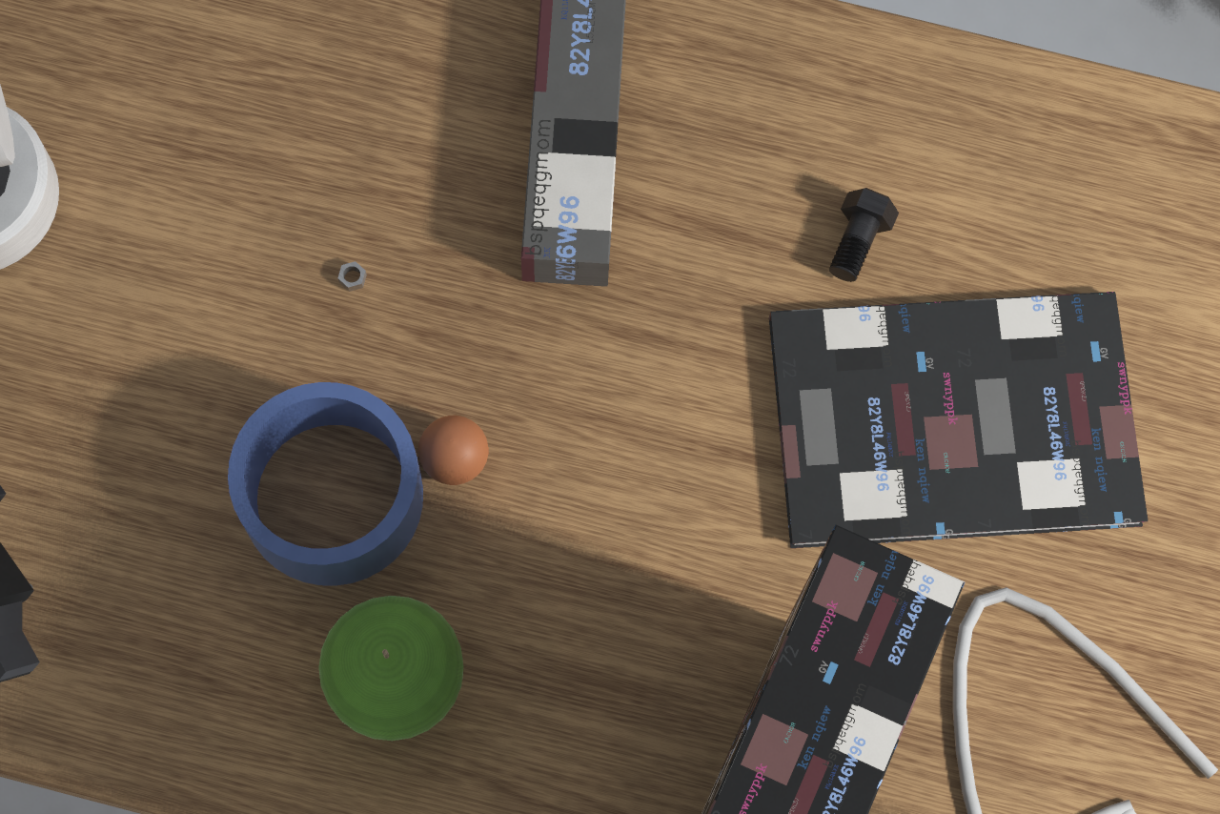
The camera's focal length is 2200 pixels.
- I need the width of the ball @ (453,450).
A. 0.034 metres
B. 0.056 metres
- A.
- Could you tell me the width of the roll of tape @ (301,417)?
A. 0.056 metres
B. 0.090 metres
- B.
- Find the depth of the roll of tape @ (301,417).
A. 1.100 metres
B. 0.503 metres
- A.
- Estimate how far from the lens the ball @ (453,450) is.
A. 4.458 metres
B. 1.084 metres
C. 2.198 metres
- B.
